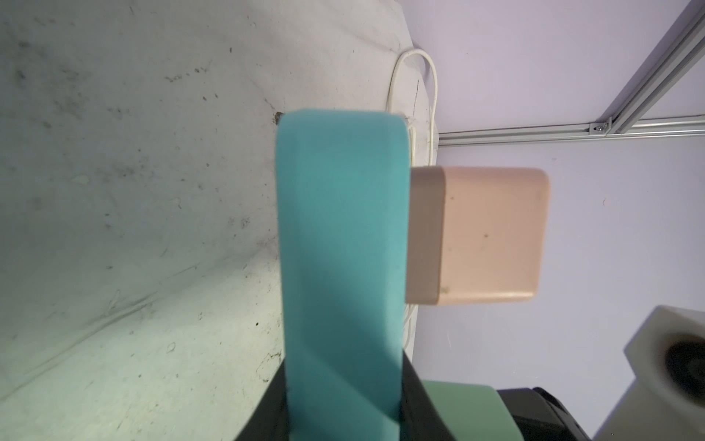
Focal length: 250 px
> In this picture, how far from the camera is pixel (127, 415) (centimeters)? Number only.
11
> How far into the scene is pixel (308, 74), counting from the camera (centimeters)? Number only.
20
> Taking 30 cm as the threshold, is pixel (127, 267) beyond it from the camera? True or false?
False.
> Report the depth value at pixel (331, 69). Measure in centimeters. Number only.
23
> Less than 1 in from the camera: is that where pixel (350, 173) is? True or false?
False.
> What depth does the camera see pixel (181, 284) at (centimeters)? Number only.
13
